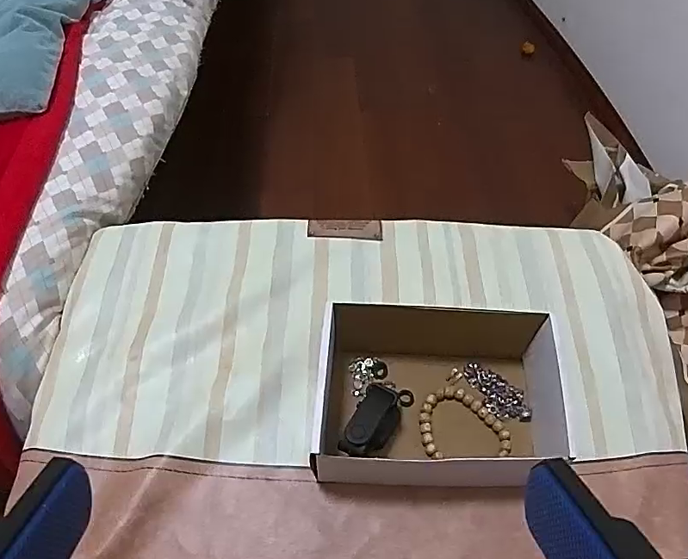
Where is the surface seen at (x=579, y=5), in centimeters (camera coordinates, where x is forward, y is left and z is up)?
(141.7, -77.1, 88.5)

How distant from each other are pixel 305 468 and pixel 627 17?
4.665ft

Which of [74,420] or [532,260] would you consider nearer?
[74,420]

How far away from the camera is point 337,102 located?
141.3cm

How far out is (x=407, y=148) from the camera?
1.300 metres

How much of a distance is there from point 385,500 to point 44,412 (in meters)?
0.299

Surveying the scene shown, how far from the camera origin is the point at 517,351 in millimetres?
432

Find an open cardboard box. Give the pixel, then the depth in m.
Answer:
(552, 388), 0.367 m

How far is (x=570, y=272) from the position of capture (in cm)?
49.6

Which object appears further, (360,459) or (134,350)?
(134,350)

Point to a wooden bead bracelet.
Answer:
(464, 424)

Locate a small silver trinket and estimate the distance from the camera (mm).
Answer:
(365, 368), 432 mm

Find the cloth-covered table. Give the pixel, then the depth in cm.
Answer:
(197, 325), 45.5 cm

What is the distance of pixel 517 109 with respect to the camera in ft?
4.693

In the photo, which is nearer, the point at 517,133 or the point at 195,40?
the point at 195,40

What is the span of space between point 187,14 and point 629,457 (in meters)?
0.959

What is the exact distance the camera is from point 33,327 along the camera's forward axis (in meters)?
0.436

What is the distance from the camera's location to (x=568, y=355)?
0.445m

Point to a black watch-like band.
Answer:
(371, 421)

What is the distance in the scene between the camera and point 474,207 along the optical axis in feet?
3.893

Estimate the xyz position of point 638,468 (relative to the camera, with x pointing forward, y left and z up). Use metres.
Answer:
(0.377, -0.253, -0.156)
